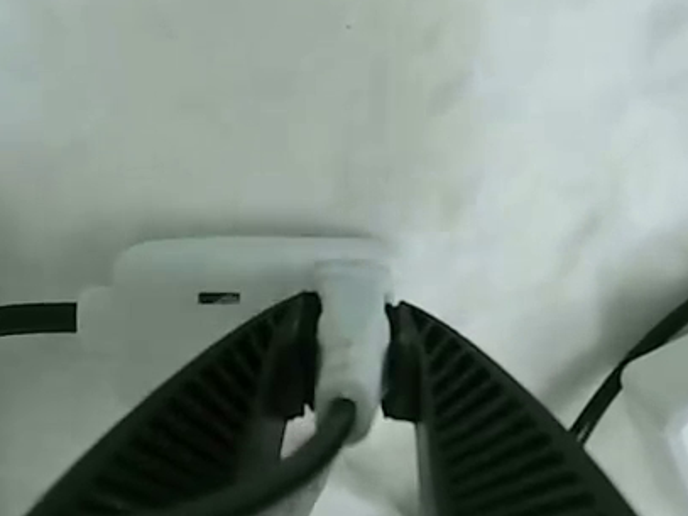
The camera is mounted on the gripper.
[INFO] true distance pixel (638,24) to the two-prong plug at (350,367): 74 mm.
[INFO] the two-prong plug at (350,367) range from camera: 119 mm.
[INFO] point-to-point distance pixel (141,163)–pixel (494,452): 76 mm.
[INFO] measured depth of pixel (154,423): 102 mm.
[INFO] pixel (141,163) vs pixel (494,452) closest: Pixel (494,452).
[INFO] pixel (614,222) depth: 133 mm.
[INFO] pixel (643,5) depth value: 124 mm.
